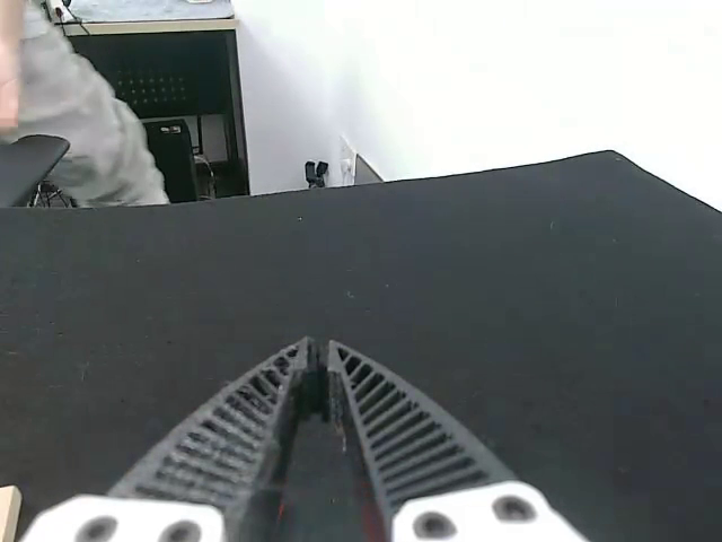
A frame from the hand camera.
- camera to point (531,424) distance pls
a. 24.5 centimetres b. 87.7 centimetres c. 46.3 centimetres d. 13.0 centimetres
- a
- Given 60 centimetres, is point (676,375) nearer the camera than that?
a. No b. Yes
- b
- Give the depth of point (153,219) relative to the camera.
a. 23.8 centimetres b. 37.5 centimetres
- b
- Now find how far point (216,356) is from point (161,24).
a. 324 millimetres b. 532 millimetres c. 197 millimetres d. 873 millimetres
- d
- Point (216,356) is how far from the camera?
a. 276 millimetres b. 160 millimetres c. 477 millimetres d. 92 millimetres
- a
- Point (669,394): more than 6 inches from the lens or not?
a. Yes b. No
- a
